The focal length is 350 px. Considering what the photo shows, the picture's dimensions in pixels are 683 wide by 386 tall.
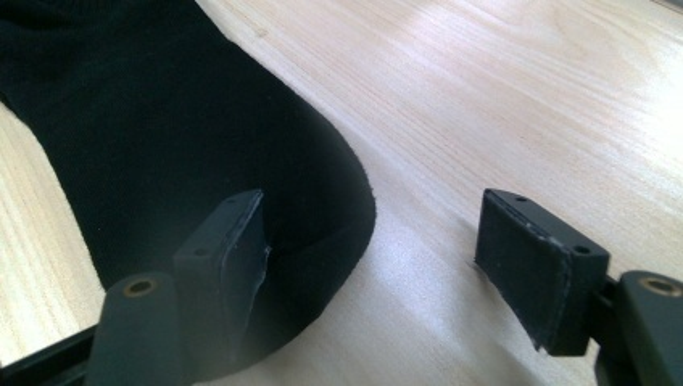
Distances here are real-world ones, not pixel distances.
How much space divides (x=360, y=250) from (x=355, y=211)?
12 millimetres

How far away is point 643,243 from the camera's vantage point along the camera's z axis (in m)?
0.107

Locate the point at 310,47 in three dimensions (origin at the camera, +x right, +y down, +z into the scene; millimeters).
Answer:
(-13, -64, 153)

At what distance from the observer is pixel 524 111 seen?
131mm

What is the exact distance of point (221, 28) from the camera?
0.530 ft

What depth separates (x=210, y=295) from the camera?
0.208 feet

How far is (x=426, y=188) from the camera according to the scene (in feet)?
0.390

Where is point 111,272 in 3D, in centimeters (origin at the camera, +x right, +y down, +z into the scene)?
(-6.4, 2.2, 9.7)

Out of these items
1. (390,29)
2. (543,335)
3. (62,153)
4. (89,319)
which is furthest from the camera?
(390,29)

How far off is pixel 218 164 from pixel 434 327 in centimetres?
8.3

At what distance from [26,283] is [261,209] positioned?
0.086 m

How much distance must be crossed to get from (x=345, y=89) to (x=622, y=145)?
0.102 meters

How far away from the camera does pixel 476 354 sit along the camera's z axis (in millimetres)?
95

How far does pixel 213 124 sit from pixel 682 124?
167 mm

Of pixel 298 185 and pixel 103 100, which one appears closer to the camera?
pixel 298 185

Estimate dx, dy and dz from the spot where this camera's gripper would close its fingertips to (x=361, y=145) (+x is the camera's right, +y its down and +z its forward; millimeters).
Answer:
(-1, -26, 16)

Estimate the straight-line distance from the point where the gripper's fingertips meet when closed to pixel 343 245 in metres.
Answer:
0.020

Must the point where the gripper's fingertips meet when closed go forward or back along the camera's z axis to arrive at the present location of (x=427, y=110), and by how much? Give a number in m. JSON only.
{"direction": "forward", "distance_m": 0.022}

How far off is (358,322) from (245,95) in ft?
0.297

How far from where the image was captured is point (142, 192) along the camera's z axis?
0.106 metres

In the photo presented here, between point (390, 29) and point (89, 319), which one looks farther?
point (390, 29)

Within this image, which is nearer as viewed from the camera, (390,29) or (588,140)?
(588,140)

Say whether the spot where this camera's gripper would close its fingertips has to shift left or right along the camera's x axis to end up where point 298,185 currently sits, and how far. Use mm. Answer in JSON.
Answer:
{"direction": "left", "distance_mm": 21}

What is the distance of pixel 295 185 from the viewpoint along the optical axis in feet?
0.346

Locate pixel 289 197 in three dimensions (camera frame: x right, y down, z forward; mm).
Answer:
(-15, 1, 104)

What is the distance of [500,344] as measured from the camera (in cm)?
9.6

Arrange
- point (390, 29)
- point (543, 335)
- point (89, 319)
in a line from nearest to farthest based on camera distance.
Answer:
point (543, 335), point (89, 319), point (390, 29)
